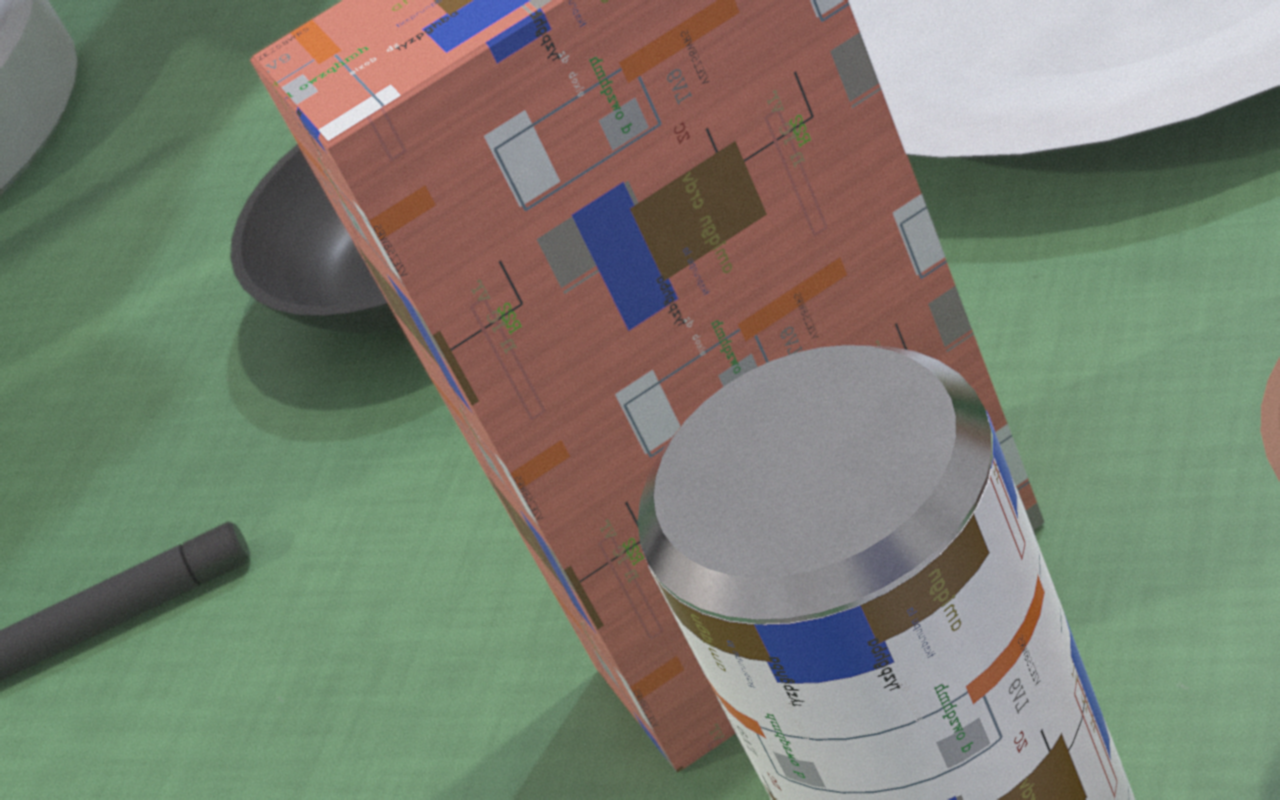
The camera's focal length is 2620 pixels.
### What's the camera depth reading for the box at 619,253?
0.452 metres

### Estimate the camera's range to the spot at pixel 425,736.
0.553 metres

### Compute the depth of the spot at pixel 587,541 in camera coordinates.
0.480 metres

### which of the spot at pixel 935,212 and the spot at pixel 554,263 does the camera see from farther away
The spot at pixel 935,212

